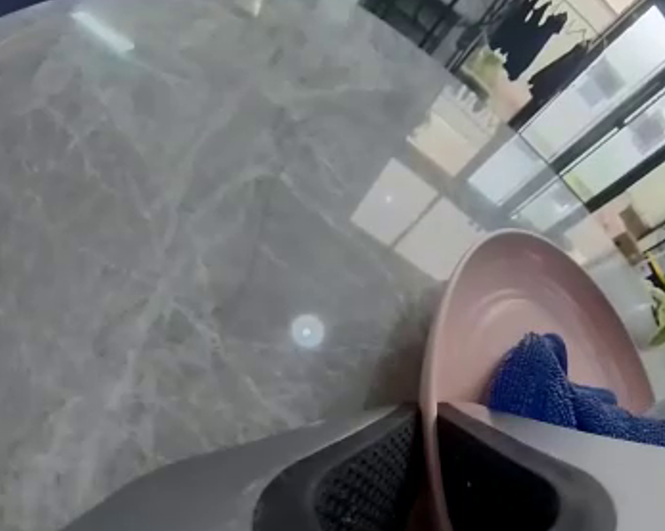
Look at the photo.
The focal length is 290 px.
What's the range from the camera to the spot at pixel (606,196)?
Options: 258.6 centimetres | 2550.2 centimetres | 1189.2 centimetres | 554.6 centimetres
258.6 centimetres
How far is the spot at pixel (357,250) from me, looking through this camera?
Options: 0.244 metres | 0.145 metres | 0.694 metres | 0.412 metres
0.145 metres
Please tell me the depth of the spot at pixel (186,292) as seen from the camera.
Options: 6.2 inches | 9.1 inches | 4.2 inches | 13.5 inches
4.2 inches
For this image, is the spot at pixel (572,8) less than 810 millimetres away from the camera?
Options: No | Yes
No
